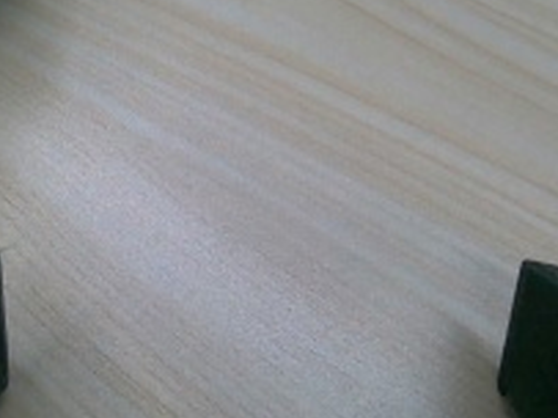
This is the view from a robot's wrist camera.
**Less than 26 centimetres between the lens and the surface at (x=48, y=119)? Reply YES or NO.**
YES.

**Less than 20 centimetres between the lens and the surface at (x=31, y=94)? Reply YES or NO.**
YES.

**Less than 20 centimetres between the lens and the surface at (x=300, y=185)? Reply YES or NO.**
YES.

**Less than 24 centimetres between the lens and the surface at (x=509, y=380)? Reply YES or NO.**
YES.

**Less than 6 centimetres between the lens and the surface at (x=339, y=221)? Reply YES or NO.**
NO.

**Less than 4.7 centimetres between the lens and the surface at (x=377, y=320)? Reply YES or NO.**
NO.

